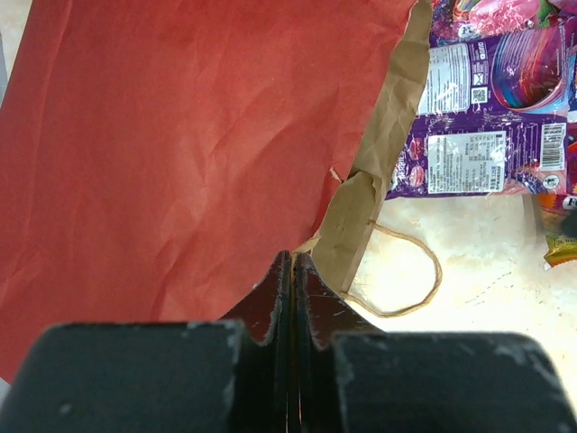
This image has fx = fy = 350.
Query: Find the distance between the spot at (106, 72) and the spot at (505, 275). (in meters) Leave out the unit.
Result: 0.352
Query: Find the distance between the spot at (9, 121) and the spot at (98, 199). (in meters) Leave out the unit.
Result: 0.087
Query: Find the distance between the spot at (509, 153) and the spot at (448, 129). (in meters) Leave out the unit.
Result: 0.051
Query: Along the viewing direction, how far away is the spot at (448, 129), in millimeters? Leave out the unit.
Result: 286
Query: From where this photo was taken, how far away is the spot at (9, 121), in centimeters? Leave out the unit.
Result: 22.5
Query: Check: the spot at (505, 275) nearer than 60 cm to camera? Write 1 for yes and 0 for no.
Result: 1
